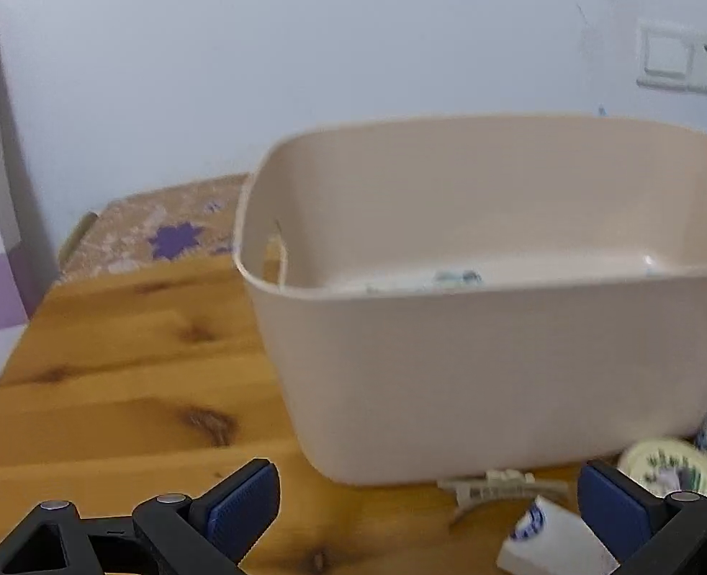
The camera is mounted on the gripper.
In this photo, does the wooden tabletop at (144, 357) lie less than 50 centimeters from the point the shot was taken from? yes
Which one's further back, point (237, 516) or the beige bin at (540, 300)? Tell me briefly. Probably the beige bin at (540, 300).
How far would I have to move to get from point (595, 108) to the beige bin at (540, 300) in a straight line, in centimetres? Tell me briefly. Roughly 57.6 centimeters in a straight line.
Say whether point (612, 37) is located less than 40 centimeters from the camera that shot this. no
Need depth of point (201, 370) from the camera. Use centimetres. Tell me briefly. Close to 33.5 centimeters.
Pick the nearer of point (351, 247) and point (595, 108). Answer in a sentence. Pretty sure it's point (351, 247).
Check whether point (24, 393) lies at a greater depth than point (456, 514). yes
